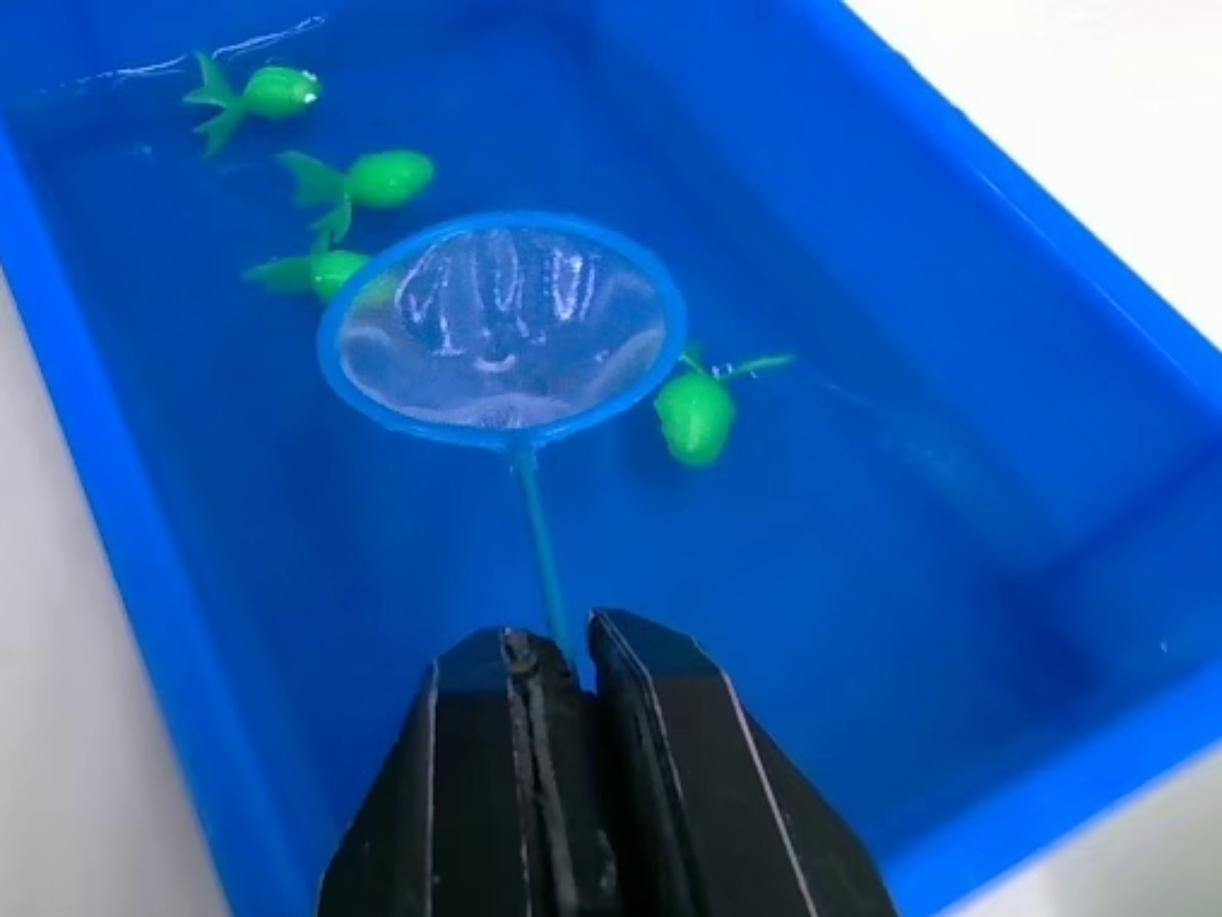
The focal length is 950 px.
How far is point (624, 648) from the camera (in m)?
0.079
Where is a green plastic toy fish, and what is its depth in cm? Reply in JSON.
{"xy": [383, 179], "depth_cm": 25.4}
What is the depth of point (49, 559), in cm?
24.2
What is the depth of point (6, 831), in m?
0.211
